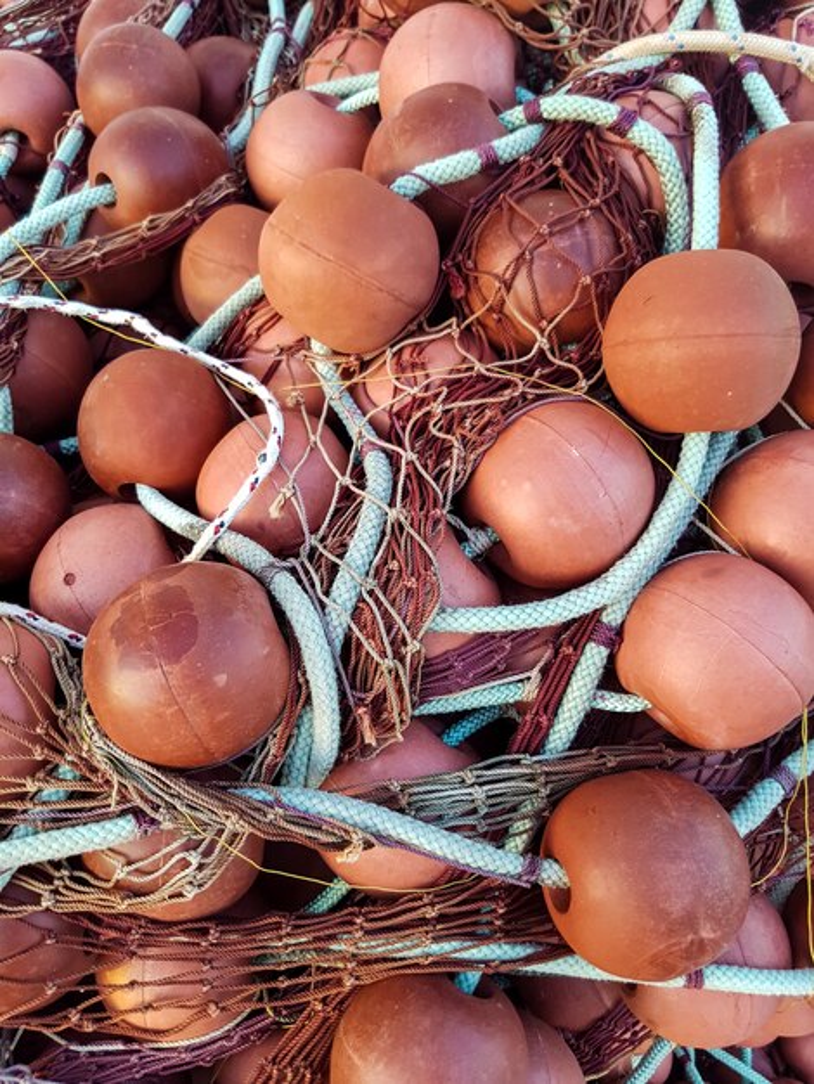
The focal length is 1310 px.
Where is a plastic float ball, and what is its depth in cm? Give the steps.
Position in the image: (646, 875)
Endpoints: (589, 780), (700, 967)
Apparent size = sqrt((700 - 589)^2 + (967 - 780)^2) = 217 px
Real size: about 12.0 cm
Distance from the camera = focal length * real size / apparent size = 1310 * 12.0 / 217 = 72.4 cm
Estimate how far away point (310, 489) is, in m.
0.796
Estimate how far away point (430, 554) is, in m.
0.756
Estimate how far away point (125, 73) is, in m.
0.988
